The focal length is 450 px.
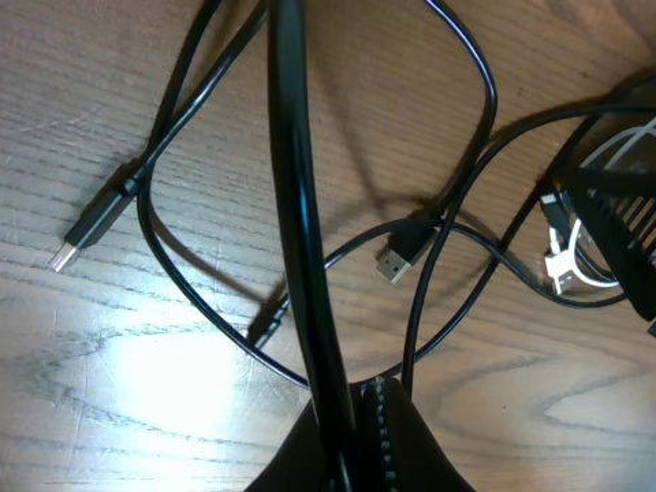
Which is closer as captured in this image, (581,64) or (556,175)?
(581,64)

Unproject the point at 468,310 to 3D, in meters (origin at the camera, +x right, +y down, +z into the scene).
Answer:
(0.081, 0.037, 0.250)

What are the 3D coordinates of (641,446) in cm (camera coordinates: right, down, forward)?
(28.0, 17.9, 37.2)

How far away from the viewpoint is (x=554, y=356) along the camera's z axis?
29.1 centimetres

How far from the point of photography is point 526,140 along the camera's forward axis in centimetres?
21.9

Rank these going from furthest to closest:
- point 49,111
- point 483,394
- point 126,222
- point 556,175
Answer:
point 483,394, point 556,175, point 126,222, point 49,111

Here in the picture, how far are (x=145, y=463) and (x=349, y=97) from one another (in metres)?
0.21

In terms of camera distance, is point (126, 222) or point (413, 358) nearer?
point (126, 222)

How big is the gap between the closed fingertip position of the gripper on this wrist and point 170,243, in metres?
0.13

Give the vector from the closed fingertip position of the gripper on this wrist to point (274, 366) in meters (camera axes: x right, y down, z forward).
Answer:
(-0.033, 0.027, 0.132)

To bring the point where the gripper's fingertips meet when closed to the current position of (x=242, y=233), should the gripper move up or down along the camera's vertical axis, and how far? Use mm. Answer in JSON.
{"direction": "up", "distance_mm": 40}

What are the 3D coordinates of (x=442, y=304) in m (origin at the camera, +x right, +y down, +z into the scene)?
(0.065, 0.033, 0.246)

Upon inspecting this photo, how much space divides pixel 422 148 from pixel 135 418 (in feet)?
0.62

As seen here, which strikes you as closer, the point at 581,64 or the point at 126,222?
the point at 126,222

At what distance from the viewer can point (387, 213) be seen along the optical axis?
0.21m

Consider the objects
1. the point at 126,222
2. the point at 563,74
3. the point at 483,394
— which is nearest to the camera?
the point at 126,222

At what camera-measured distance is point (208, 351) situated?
0.22 m

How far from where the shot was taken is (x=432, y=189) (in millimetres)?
216

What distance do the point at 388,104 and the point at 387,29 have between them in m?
0.03

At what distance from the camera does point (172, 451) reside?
23.6 cm

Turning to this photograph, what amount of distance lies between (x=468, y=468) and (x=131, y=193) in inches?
11.30

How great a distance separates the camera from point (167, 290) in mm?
201

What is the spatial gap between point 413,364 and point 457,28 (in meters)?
0.17

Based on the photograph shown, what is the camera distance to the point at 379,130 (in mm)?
197

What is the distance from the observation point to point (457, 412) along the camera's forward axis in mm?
286

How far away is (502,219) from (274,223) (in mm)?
123

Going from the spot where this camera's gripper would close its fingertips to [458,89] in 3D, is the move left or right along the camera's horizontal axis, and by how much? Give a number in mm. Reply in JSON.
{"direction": "right", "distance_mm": 54}
